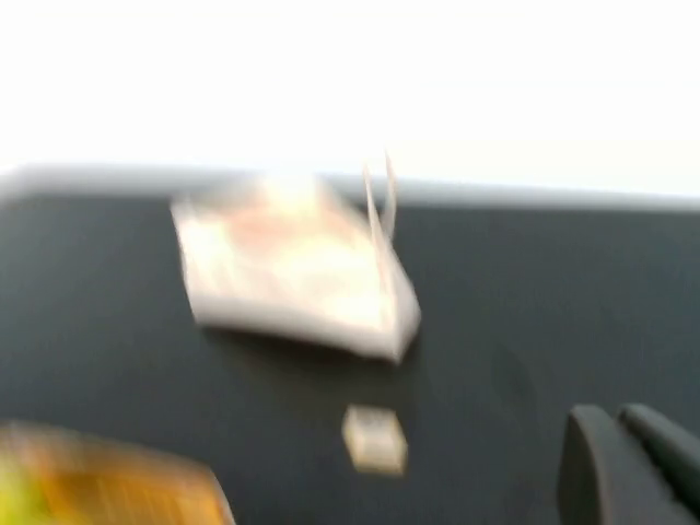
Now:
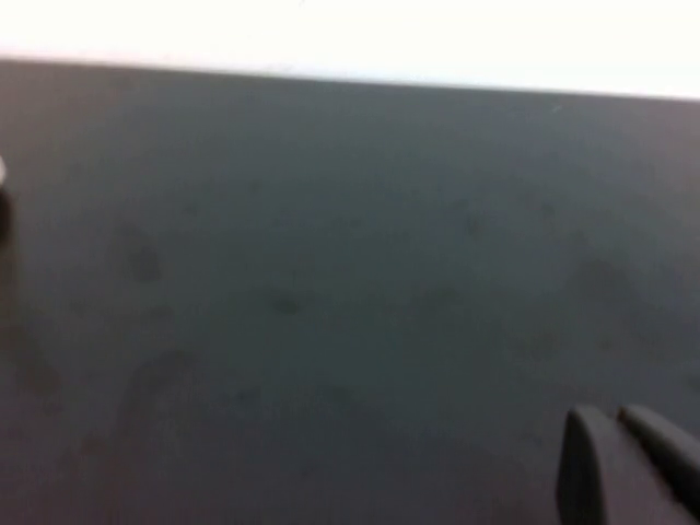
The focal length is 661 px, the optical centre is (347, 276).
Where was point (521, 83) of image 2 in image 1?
out of view
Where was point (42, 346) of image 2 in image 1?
[447, 466]
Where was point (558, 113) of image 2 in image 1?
out of view
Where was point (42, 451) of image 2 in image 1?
out of view
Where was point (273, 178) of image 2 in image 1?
[617, 317]
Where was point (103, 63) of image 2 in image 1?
[465, 194]
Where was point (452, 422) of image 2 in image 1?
out of view
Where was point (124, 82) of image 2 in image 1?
[482, 213]
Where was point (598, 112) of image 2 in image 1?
out of view
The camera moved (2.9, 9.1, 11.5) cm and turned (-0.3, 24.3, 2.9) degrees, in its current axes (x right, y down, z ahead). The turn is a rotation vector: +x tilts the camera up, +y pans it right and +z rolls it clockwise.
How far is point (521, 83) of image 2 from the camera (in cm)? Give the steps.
In image 1: out of view, so can't triangulate
Estimated depth ≈ 63.8 cm
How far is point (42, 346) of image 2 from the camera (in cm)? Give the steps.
In image 1: (447, 466)
Lens distortion: small
Corrected for the turn = (447, 466) rotated by (0.3, -24.3, -2.9) degrees = (171, 469)
Disparity in x = 171 - 42 = 129 px
Pixels from centre = 171 - 347 = -176 px
Depth = (focal length * move right - pixels from centre * move ahead) / disparity = (661 * 2.9 - (-176) * 11.5) / 129 = (1916.9 - (-2024)) / 129 = 3940.9 / 129 = 30.5 cm
